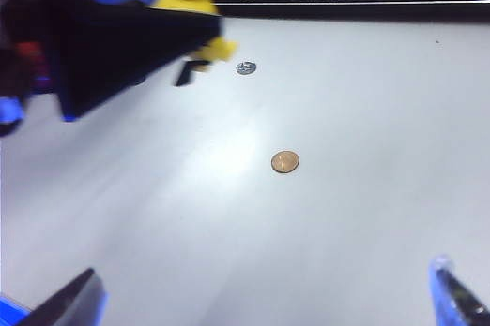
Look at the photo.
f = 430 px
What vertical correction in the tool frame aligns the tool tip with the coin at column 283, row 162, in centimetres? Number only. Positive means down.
11.2
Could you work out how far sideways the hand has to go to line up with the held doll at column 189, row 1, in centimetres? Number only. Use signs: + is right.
-5.3
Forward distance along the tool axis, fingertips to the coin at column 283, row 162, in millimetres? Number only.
178
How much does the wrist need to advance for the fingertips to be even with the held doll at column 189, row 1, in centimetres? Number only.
15.0
